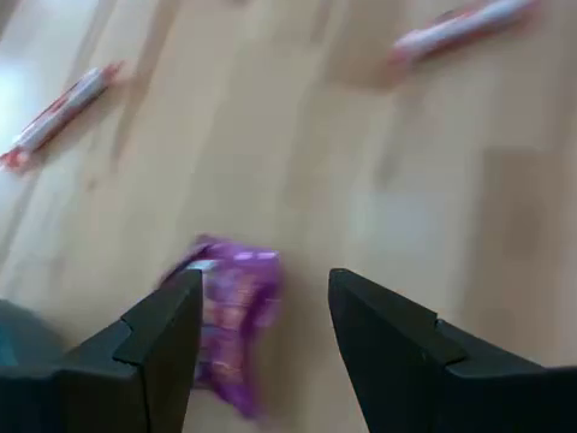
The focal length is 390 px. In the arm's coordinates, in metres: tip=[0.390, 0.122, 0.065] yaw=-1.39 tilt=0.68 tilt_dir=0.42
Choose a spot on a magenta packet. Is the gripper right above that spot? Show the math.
Magenta packet: pixel (232, 319)
Where the gripper would land: (290, 310)
Offset right in the picture ≈ -0.023 m
Offset up in the picture ≈ -0.005 m
Picture right, in the arm's axes = (cos(yaw), sin(yaw)) = (cos(-1.39), sin(-1.39)) = (0.180, -0.984)
Picture up, in the arm's axes = (-sin(yaw), cos(yaw)) = (0.984, 0.180)
Move = offset right × picture right + offset up × picture up = -0.023 × (0.180, -0.984) + (-0.005) × (0.984, 0.180) = (-0.009, 0.022) m
Target = tip + move = (0.390, 0.122) + (-0.009, 0.022) = (0.381, 0.144) m
Length of the move = √((-0.009)² + 0.022²) = 0.024 m
Lined up (within 0.02 m)? 0.024 ≥ 0.02, so no
